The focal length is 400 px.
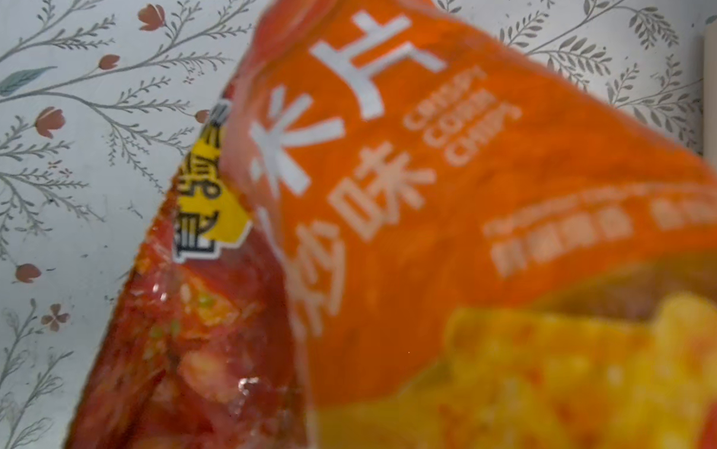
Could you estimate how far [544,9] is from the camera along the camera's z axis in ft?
0.712

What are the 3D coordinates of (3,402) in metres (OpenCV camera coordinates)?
(-0.163, 0.078, 0.229)

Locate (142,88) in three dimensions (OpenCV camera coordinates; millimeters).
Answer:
(-115, -70, 244)

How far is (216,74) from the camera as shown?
0.786 feet

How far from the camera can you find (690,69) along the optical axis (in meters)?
0.198

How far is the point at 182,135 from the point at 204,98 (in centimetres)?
2.2

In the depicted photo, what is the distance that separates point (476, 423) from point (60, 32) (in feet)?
0.983

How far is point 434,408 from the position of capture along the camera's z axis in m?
0.051

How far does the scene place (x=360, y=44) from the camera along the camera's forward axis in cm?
6.9

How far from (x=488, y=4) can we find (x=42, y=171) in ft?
0.844

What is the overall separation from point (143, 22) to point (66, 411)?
0.629 feet

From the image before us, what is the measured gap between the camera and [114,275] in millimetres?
230

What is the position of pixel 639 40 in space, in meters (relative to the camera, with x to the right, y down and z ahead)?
(0.166, -0.103, 0.205)

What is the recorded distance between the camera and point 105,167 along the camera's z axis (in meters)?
0.240

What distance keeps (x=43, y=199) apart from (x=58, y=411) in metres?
0.098

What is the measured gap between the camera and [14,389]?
229mm

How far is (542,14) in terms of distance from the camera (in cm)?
21.7

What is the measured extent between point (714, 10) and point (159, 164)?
1.091ft
